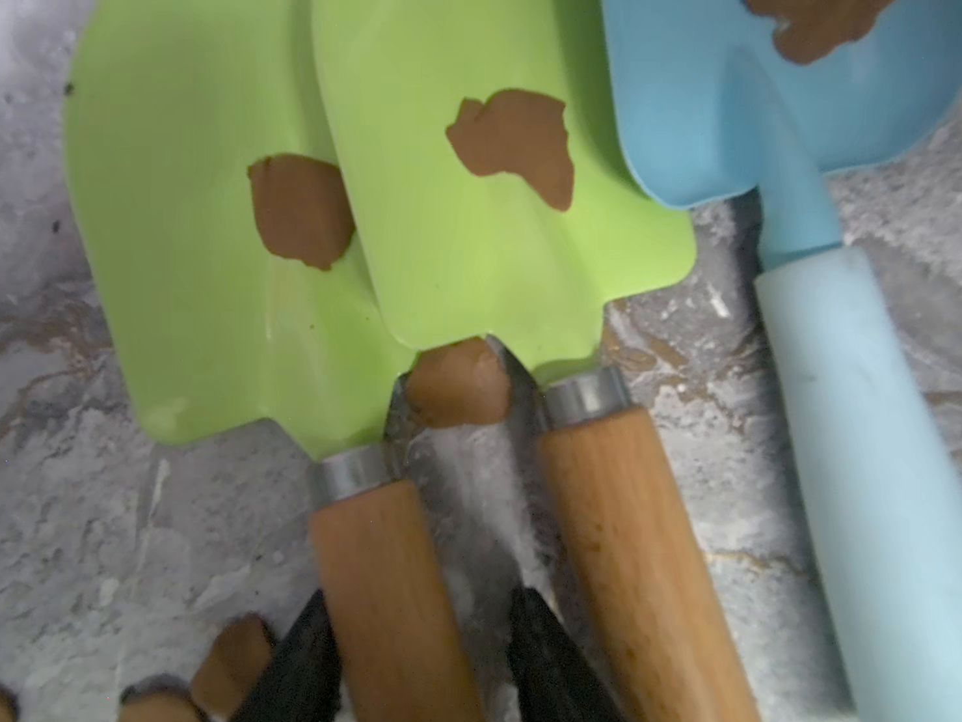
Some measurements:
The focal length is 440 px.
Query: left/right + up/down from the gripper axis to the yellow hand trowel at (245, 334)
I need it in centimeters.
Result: Shift 3.9 cm to the left and 5.4 cm up.
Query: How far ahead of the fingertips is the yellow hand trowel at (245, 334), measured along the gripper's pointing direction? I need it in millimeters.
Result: 20 mm in the pointing direction.
